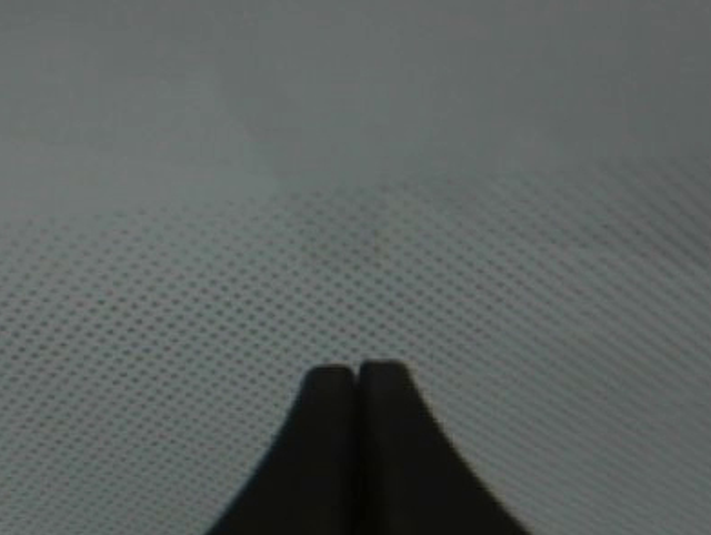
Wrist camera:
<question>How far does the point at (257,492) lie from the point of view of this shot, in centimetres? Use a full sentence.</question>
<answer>From the lens, the point at (257,492) is about 8.8 centimeters away.</answer>
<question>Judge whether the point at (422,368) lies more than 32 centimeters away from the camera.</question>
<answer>no</answer>
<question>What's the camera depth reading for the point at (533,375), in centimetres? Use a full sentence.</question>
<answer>The point at (533,375) sits 23.4 centimeters from the camera.</answer>
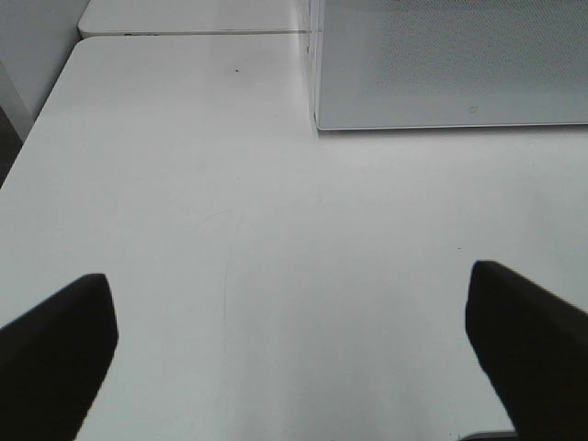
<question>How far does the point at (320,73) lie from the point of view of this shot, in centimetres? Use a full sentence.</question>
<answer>From the lens, the point at (320,73) is about 46.9 centimeters away.</answer>
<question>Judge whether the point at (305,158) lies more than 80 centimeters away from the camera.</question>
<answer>no</answer>
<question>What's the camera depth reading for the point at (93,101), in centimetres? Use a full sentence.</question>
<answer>The point at (93,101) sits 58.3 centimeters from the camera.</answer>
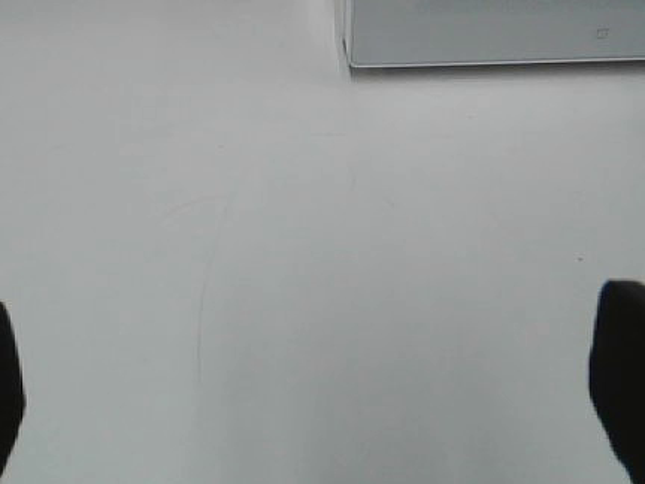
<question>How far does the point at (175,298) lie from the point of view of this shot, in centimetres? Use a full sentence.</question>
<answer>From the lens, the point at (175,298) is about 41.2 centimeters away.</answer>
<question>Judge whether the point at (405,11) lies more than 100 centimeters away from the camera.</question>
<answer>no</answer>
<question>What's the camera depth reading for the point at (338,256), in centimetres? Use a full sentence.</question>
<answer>The point at (338,256) sits 42.9 centimeters from the camera.</answer>
